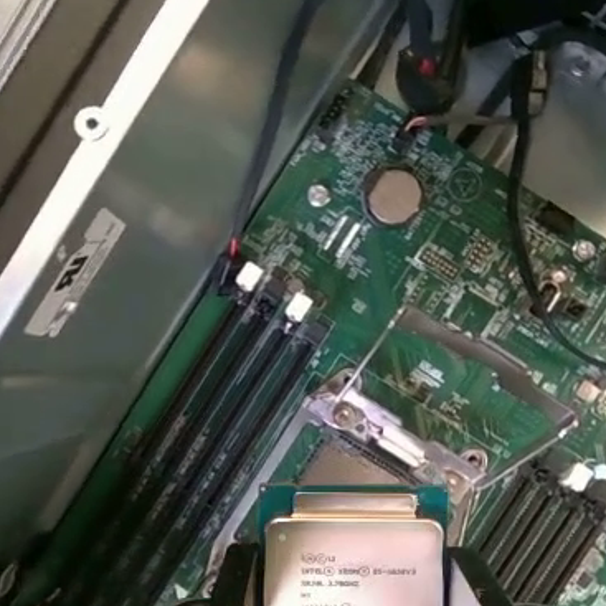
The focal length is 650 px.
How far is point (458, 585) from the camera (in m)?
0.134
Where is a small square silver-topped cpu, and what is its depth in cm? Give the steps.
Pixel: (354, 578)
Endpoints: (264, 584), (442, 588)
Size in pixels = sqrt((442 - 264)^2 + (588 - 584)^2) = 178 px
True size: about 3.9 cm
Distance from the camera = focal length * true size / size in pixels = 650 * 3.9 / 178 = 14.2 cm
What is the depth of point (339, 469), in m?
0.241
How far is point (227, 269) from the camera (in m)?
0.233
